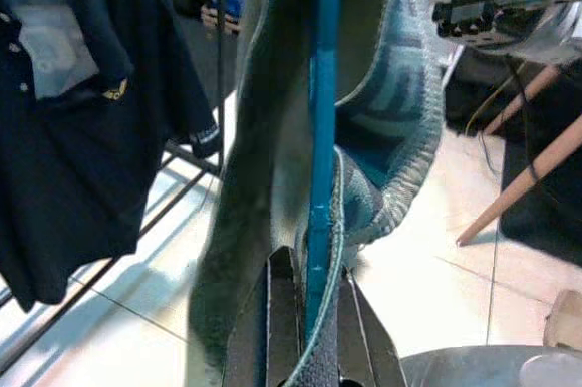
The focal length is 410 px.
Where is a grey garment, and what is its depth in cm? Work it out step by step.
Position in the image: (51, 37)
Edge pixels: (19, 40), (74, 16)
Apparent span = sqrt((74 - 19)^2 + (40 - 16)^2) = 60 px
True span ≈ 6.7 cm
Depth = focal length * true span / apparent span = 410 * 6.7 / 60 = 45.8 cm
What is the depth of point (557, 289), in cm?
114.5
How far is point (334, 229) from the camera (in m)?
0.077
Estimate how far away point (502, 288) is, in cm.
112.2
